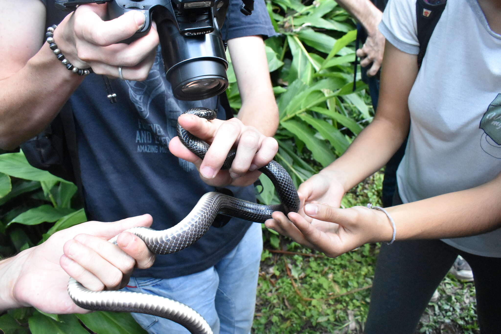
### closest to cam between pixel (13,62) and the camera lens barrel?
camera lens barrel

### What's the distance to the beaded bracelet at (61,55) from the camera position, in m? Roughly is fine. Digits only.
0.47

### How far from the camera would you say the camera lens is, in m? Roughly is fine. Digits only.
0.46

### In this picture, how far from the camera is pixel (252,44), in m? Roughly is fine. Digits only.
0.68

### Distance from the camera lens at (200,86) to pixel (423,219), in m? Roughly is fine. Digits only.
0.38

